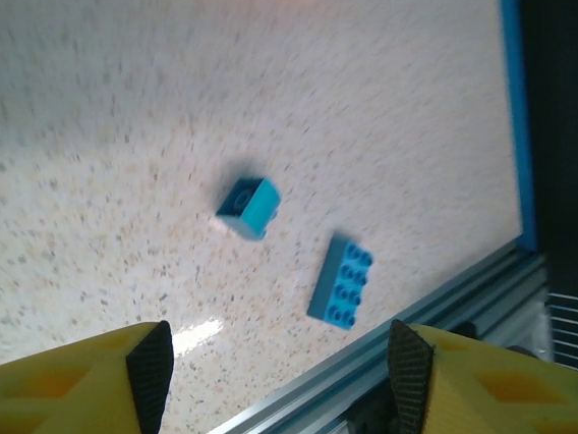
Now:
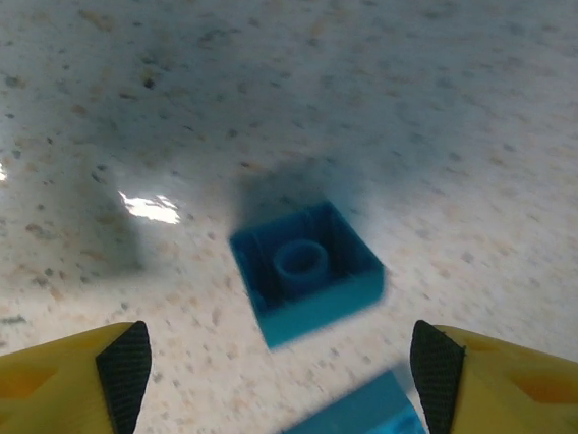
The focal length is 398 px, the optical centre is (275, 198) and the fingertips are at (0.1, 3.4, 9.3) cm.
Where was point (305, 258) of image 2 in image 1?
[244, 198]
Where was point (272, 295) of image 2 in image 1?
[234, 214]
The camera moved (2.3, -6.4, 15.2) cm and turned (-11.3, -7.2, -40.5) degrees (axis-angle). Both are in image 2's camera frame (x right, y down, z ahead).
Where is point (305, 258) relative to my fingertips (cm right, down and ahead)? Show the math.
Match in image 1: (244, 198)
Lens distortion: small
Without the rotation = (244, 198) rotated by (11.3, 7.2, 40.5) degrees = (325, 121)
Parallax in y = 121 - 258 = -137 px
Pixels from centre = 121 - 198 = -77 px
Depth = (focal length · move down - pixels from centre · move ahead) / parallax = (398 · (-6.4) - (-77) · 15.2) / (-137) = (-2547.2 - (-1170.4)) / (-137) = -1376.8 / (-137) = 10.0 cm
Right of the camera = (x - centre x) · depth / focal length = (305 - 275) · 10.0 / 398 = 0.8 cm
Down from the camera = (y - centre y) · depth / focal length = (258 - 198) · 10.0 / 398 = 1.5 cm
Offset = (right, down, depth) - fingertips = (0.8, 1.5, 10.0) - (0.1, 3.4, 9.3) = (0.7, -1.9, 0.7) cm
Would closing now pinch that exact spot? no
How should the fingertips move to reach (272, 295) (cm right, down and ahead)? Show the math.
Match in image 1: (234, 214)
Lens distortion: small
Without the rotation = (234, 214) rotated by (11.3, 7.2, 40.5) degrees = (306, 128)
Parallax in y = 128 - 295 = -167 px
Pixels from centre = 128 - 198 = -70 px
Depth = (focal length · move down - pixels from centre · move ahead) / parallax = (398 · (-6.4) - (-70) · 15.2) / (-167) = (-2547.2 - (-1064)) / (-167) = -1483.2 / (-167) = 8.9 cm
Right of the camera = (x - centre x) · depth / focal length = (272 - 275) · 8.9 / 398 = -0.1 cm
Down from the camera = (y - centre y) · depth / focal length = (295 - 198) · 8.9 / 398 = 2.2 cm
Offset = (right, down, depth) - fingertips = (-0.1, 2.2, 8.9) - (0.1, 3.4, 9.3) = (-0.2, -1.2, -0.4) cm
Would closing now pinch that exact spot? maybe
